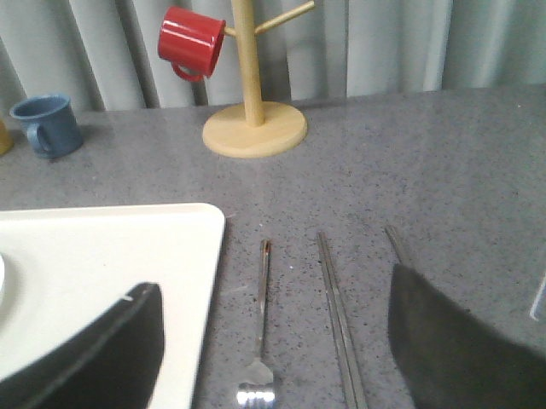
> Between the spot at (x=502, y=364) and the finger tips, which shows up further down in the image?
the spot at (x=502, y=364)
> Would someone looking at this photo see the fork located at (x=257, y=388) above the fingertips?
no
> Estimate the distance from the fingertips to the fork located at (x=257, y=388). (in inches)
8
